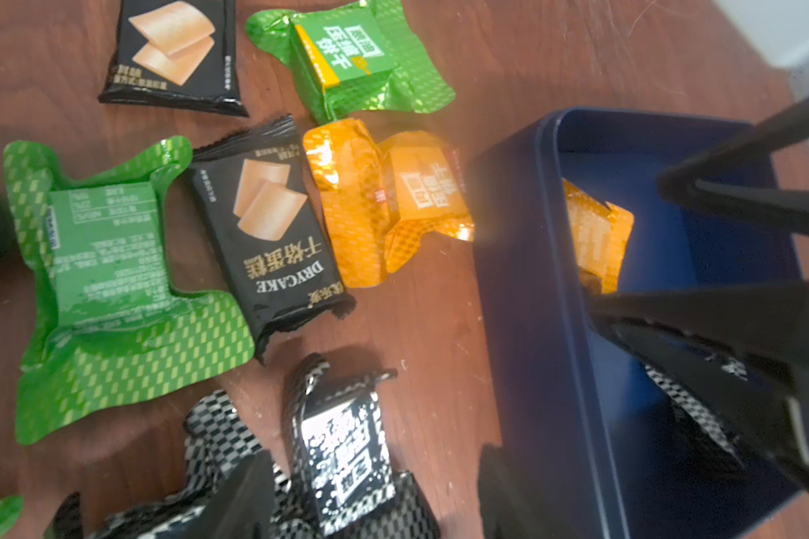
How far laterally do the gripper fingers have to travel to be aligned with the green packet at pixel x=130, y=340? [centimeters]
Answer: 8.1 to the left
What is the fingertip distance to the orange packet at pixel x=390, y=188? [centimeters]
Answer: 11.0
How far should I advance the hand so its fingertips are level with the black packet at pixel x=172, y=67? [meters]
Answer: 0.107
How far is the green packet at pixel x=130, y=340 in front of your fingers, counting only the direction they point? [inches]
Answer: 1.7
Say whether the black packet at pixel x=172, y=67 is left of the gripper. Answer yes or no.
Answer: yes
